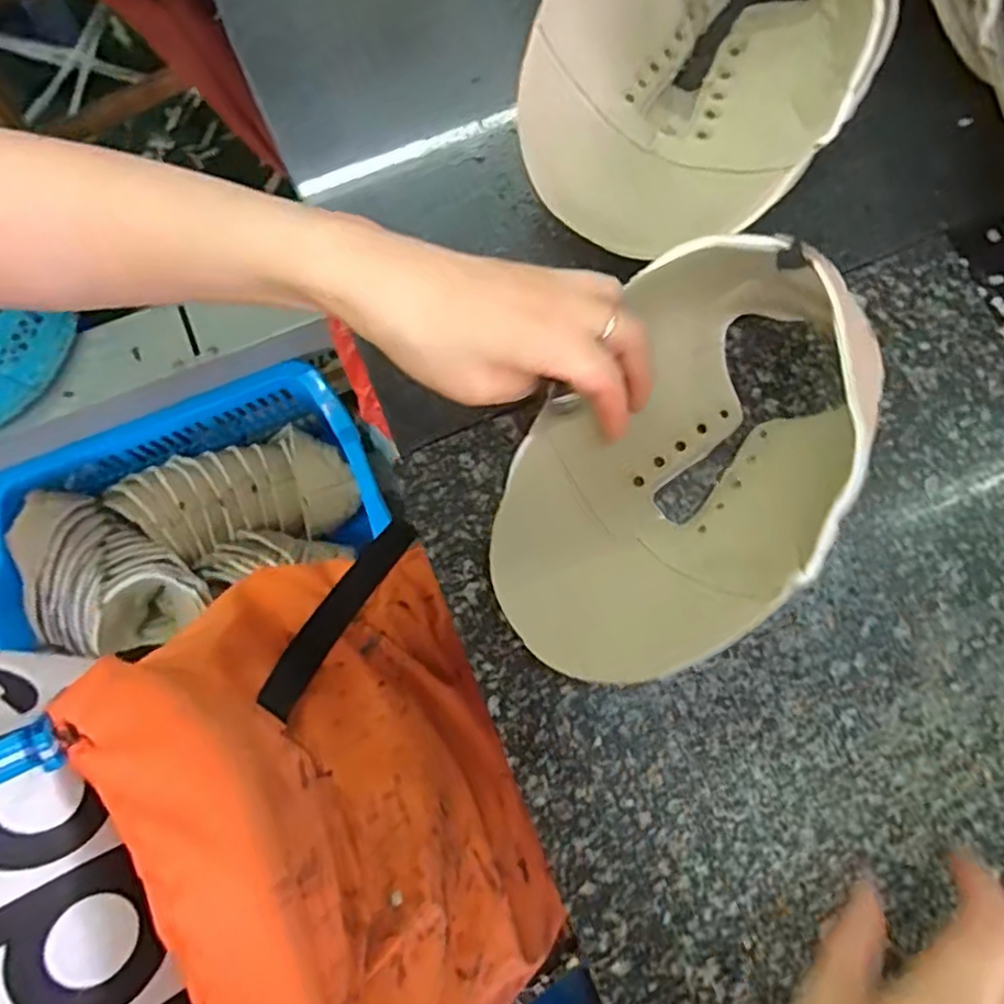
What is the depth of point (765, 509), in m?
0.283
